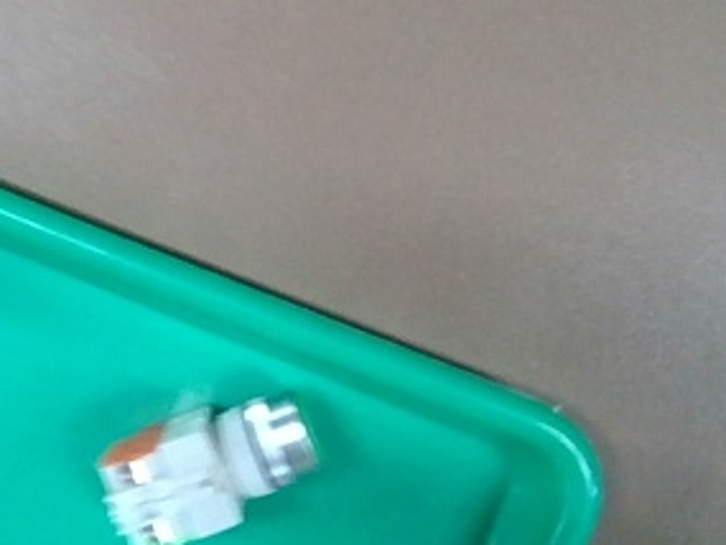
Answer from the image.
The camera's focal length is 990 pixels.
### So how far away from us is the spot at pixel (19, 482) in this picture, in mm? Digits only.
315

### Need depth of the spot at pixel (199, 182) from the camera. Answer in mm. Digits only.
310

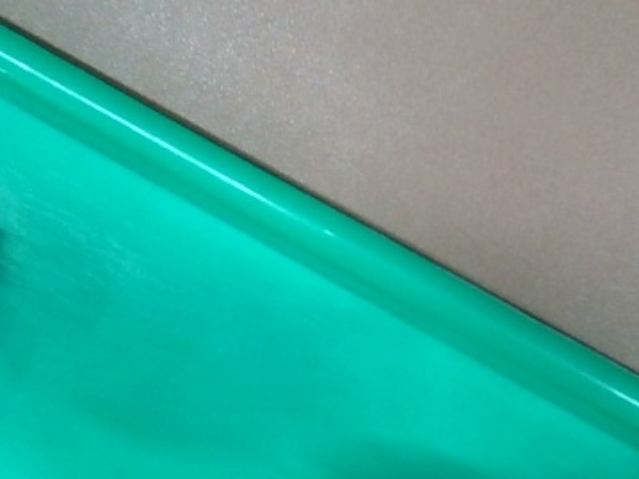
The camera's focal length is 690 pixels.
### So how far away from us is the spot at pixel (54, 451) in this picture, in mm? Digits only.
221

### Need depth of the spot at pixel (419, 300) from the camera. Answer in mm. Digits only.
175

